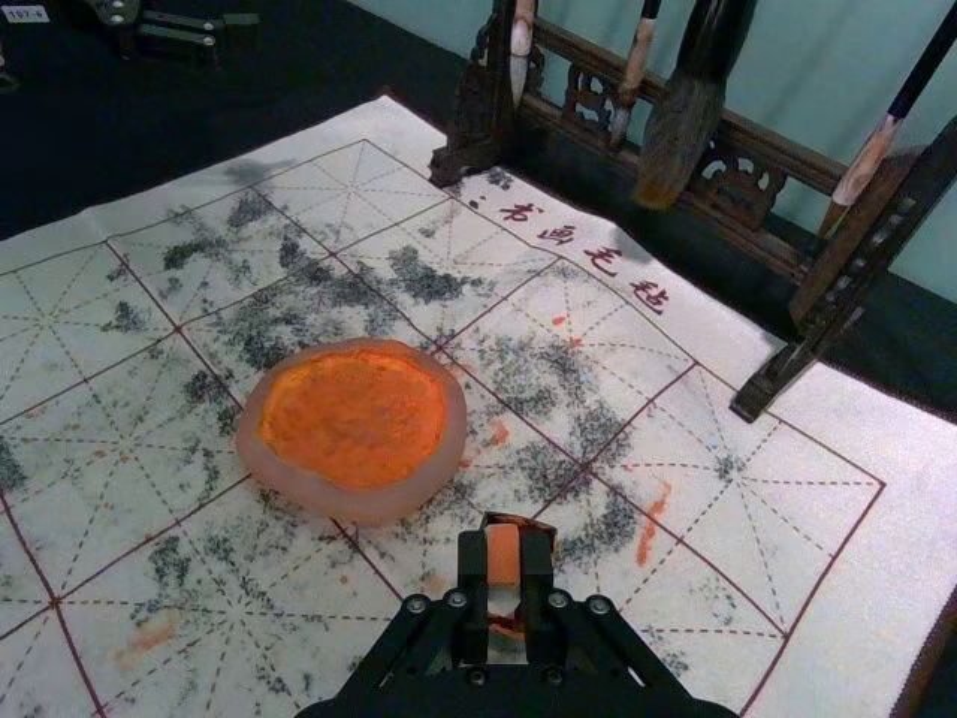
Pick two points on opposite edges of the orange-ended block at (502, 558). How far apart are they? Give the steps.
Real span ≈ 1.6 cm
Edges: (502, 524), (502, 587)
Span in pixels = 587 − 524 = 63 px
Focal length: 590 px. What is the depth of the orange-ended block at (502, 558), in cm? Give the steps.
Depth = focal length × real span / span in pixels = 590 × 1.6 / 63 = 15.0 cm
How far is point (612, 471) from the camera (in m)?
0.267
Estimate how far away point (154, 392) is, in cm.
28.7
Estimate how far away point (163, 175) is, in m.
0.405
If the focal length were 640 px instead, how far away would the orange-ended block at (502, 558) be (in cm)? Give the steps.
Depth = focal length × real span / span in pixels = 640 × 1.6 / 63 = 16.3 cm
